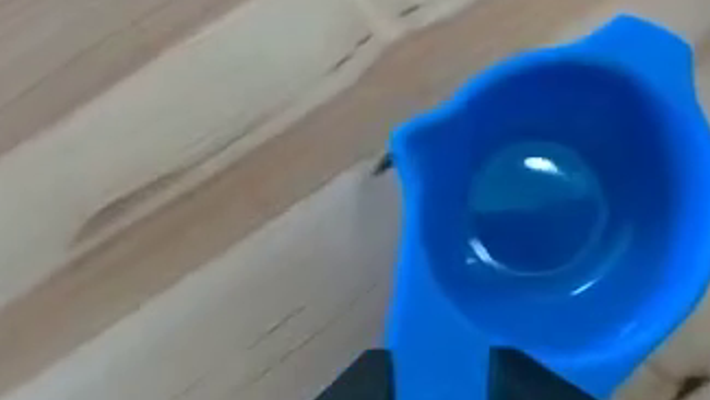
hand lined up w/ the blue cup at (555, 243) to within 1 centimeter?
nope

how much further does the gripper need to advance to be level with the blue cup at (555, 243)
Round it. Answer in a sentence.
The fingertips would draw level with the blue cup at (555, 243) after a forward move of 4 centimeters.

